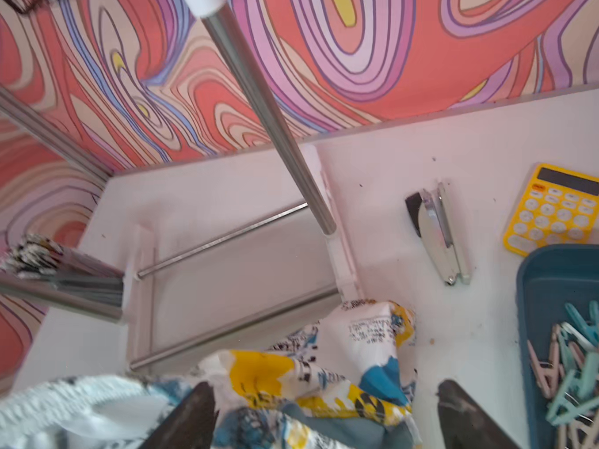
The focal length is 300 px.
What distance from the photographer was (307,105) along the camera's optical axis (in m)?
0.624

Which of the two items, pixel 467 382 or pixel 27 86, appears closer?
pixel 467 382

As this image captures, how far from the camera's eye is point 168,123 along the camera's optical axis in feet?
2.339

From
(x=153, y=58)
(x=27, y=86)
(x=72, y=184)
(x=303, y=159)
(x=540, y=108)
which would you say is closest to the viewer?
(x=303, y=159)

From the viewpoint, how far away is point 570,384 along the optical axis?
0.983ft

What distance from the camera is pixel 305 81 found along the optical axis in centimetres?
58.4

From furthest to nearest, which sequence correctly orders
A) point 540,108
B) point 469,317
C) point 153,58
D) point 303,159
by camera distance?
point 153,58 > point 540,108 > point 469,317 > point 303,159

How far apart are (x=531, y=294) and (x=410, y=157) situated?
0.285 meters

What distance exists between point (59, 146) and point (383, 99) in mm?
784

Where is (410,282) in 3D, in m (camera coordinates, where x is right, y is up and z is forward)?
(0.168, -0.081, 0.434)

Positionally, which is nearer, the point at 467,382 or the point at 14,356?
the point at 467,382

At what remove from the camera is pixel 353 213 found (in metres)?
0.529

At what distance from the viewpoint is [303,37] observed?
0.517m

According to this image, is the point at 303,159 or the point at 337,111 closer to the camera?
the point at 303,159

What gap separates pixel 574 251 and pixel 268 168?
0.542 metres

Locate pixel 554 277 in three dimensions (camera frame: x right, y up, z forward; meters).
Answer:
(0.329, -0.063, 0.355)

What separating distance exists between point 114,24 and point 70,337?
0.564 m

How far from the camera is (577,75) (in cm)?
48.2

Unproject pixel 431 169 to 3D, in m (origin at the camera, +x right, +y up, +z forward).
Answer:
(0.237, 0.092, 0.512)

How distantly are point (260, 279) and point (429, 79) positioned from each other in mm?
460

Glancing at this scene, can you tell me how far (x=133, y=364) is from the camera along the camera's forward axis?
50.5 centimetres

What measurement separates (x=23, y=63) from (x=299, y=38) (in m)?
0.553

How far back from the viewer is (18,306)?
69.9cm
